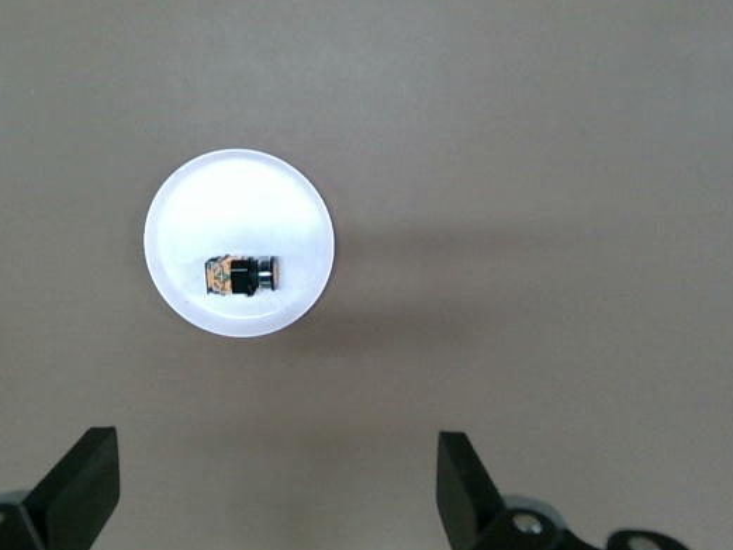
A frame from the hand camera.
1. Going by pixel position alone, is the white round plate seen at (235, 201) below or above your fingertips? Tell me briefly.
The white round plate seen at (235, 201) appears above the fingertips in the image.
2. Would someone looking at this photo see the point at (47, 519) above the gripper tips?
No.
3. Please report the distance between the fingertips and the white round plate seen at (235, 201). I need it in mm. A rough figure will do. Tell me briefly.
390 millimetres away.
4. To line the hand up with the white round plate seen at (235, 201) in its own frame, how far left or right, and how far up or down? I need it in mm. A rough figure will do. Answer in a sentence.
Go 67 millimetres left and 61 millimetres up.
